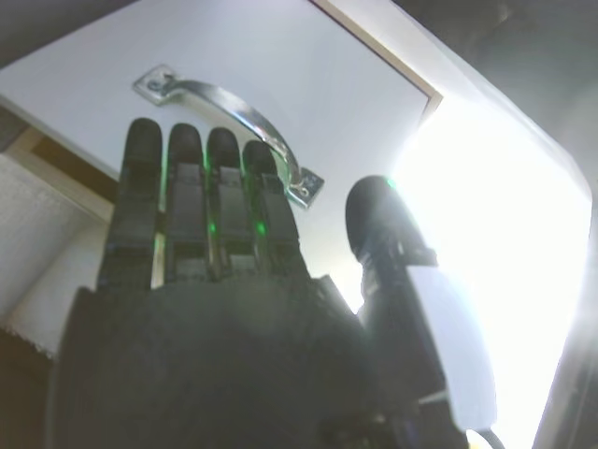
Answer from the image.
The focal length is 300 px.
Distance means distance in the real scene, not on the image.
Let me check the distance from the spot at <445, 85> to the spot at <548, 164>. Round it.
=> 29cm
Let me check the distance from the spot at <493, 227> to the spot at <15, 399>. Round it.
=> 82cm
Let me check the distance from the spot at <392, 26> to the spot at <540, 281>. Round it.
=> 57cm
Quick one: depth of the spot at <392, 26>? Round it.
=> 56cm
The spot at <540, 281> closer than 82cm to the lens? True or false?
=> true
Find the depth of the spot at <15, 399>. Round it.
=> 39cm
